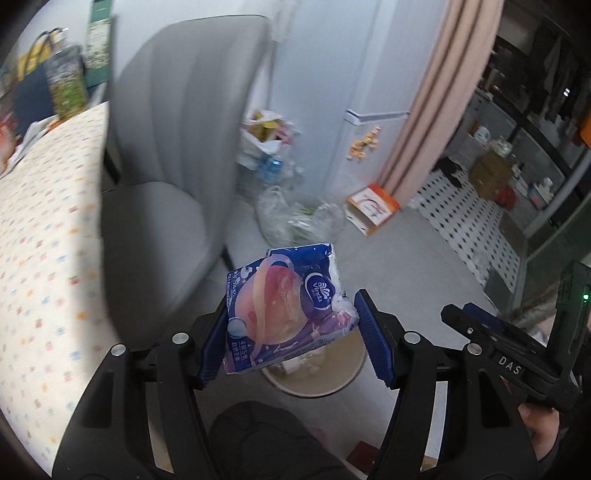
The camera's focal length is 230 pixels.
(1) In this photo, does the point at (368, 248) lie less than 70 in from the point the shot was taken from? Write 1 for yes and 0 for no.
Solution: 1
(2) What's the spatial distance between the point at (161, 328) and the grey chair at pixel (174, 155) (inches)?
Solution: They're about 16.8 in apart.
(3) how far is the point at (135, 163) from the point at (307, 46) in real life
Use inches.
Solution: ~29.2 in
(4) Point to the beige waste bin, then give the depth in inches.
Solution: (325, 384), 16.9 in
